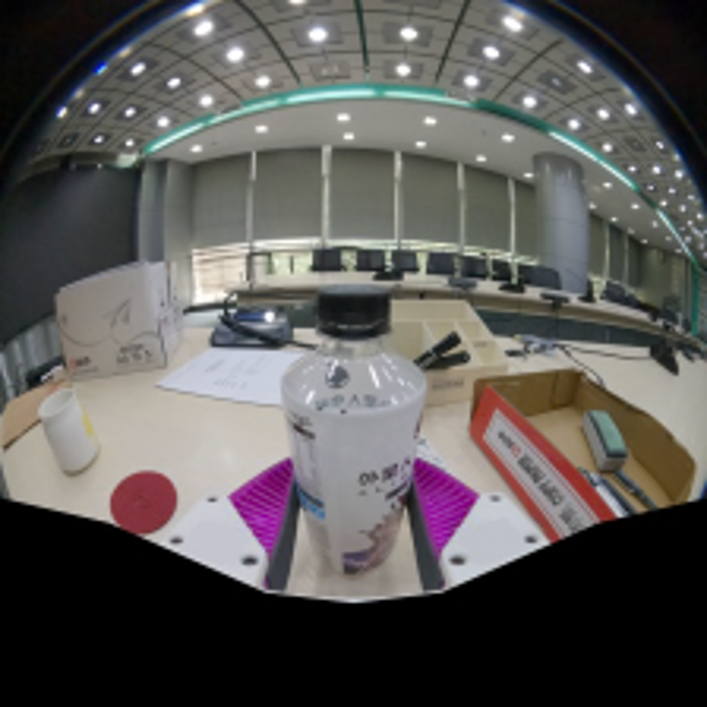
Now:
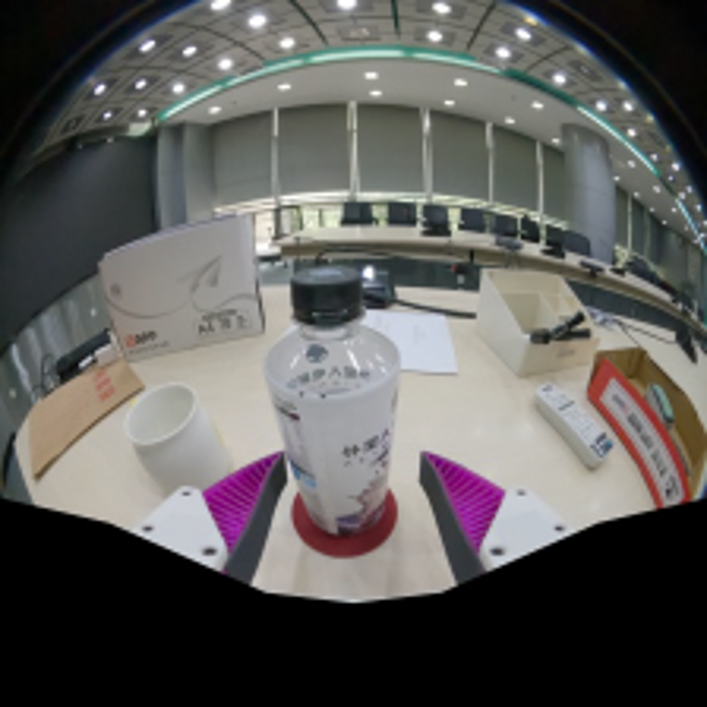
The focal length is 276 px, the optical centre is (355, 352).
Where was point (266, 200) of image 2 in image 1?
[242, 244]
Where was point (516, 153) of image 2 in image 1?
[487, 192]
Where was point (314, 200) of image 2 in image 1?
[285, 247]
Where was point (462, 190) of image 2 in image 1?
[432, 235]
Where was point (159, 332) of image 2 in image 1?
[91, 359]
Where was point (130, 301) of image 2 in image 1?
[74, 330]
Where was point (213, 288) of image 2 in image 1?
[126, 325]
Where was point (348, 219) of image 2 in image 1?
[317, 266]
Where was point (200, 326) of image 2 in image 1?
[118, 357]
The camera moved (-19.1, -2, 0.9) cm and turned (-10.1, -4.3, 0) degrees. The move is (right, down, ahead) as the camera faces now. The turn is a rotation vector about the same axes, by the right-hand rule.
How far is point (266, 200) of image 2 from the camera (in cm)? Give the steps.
Same point in image 1: (242, 244)
Lens distortion: too large to triangulate
Estimated depth: about 427.5 cm
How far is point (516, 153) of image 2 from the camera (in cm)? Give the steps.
Same point in image 1: (487, 192)
Lens distortion: too large to triangulate
Estimated depth: about 375.4 cm
